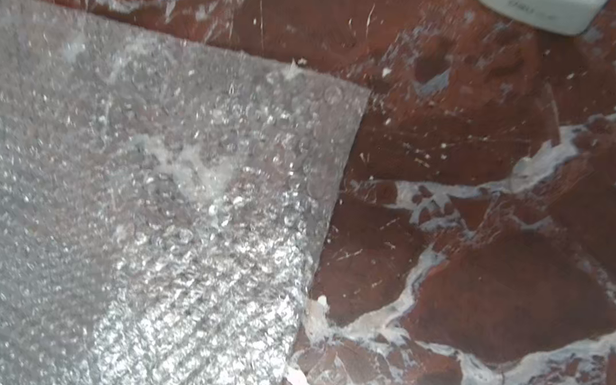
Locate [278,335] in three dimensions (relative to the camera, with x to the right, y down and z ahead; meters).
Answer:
(-0.017, 0.073, 0.213)

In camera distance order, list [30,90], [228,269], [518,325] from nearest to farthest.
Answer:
[518,325] → [228,269] → [30,90]

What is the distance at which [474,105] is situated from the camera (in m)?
0.200

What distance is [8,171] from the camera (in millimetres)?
259

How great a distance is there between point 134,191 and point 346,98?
0.462ft

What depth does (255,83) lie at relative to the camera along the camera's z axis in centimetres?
22.4

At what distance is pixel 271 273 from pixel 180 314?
2.43 inches

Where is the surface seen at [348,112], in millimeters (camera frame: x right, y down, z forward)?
(21, -40, 210)

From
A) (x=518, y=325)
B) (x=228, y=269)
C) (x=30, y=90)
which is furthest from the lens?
(x=30, y=90)

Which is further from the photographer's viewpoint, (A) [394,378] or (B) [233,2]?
(B) [233,2]

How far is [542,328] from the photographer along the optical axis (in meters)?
0.189

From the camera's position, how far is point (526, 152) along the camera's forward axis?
194 mm

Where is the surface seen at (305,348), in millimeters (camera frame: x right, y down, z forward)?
(-2, 79, 211)

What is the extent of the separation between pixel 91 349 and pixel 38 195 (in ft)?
0.342

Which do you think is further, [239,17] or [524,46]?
[239,17]

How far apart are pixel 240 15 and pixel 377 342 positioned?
189mm

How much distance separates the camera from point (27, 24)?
0.262 meters

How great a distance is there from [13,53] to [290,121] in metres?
0.215

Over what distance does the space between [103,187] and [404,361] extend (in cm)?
20.3

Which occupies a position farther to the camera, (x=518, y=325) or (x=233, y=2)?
(x=233, y=2)

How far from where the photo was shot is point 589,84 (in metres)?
0.190

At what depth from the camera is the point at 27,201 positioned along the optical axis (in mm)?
255

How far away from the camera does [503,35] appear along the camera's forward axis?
0.651ft
